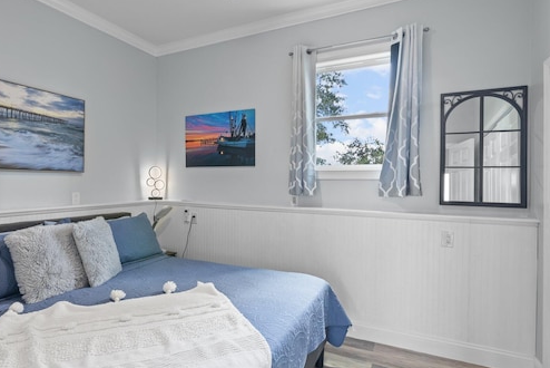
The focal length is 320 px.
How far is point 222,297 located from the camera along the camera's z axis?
1841mm

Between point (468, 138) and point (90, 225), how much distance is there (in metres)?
2.84

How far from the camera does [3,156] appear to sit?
2261 mm

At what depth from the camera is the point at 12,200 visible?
234 centimetres

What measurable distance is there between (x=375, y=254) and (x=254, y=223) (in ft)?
3.67

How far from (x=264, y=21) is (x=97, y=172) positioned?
2.19 metres

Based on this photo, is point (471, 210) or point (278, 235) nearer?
point (471, 210)

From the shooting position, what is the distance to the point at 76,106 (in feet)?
9.15

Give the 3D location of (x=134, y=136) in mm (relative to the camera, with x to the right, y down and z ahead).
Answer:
(-1561, -523, 3456)

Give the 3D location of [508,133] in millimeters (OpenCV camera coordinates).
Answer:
(1639, -361, 2426)

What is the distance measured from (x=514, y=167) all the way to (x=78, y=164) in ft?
11.4

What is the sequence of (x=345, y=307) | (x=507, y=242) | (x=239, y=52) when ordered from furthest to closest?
(x=239, y=52) > (x=345, y=307) > (x=507, y=242)

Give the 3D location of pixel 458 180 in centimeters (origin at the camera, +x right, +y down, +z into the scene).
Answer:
(136, -3, 254)

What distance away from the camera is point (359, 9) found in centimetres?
284

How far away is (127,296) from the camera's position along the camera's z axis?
1.93 m

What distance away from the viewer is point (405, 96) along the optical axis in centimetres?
259

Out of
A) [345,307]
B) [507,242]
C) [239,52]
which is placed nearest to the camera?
[507,242]

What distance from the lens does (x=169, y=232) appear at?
3.59m

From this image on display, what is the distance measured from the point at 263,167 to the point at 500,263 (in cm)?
201

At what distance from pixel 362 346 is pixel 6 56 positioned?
3.52 m

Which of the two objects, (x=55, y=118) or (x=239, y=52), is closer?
(x=55, y=118)

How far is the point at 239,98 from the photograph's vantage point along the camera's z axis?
3325 millimetres
